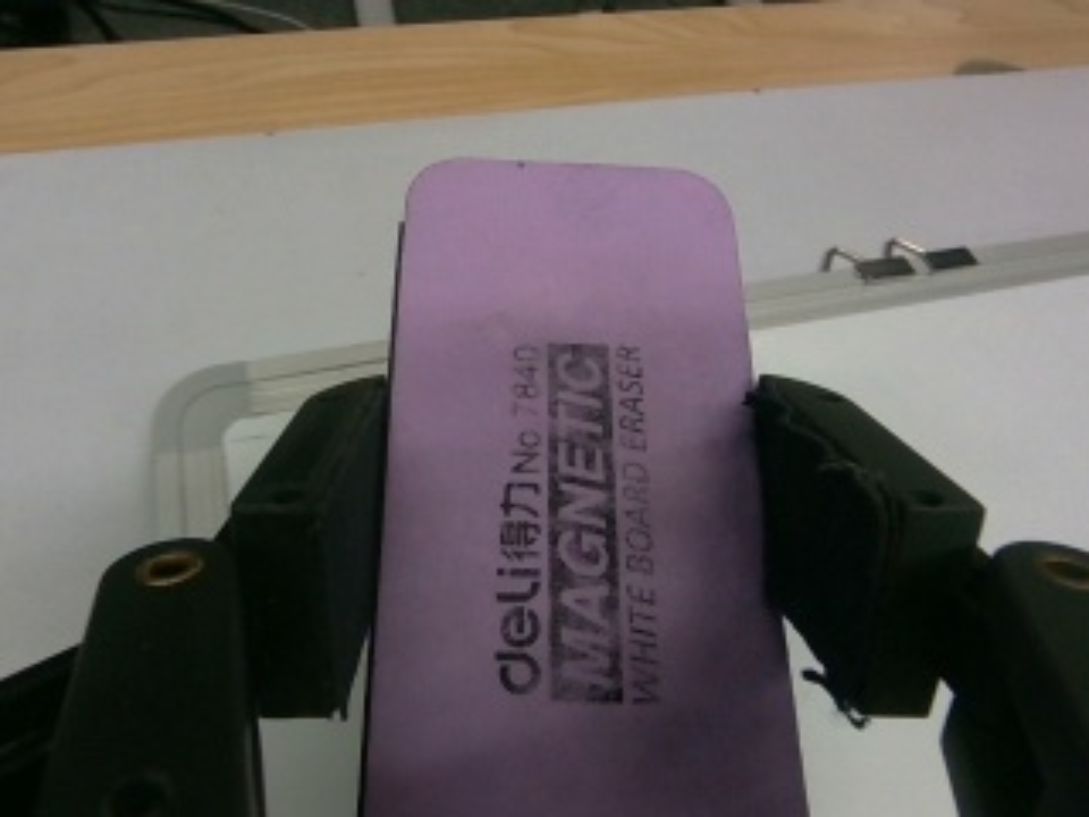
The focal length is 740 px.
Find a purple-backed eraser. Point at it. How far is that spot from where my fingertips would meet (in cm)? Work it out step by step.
Where the fingertips would meet: at (567, 451), depth ~ 11.2 cm
Purple-backed eraser: at (583, 685), depth ~ 7.5 cm
Ahead = object depth - fingertip depth = 7.5 - 11.2 = -3.7 cm
Right of the fingertips ~ -0.2 cm
Down from the fingertips ~ 2.2 cm
Straight-line distance = sqrt(ahead**2 + right**2 + down**2) = sqrt((-3.7)**2 + (-0.2)**2 + 2.2**2) = 4.3 cm
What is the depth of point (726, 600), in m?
0.08
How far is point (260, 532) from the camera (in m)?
0.07
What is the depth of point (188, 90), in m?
0.31
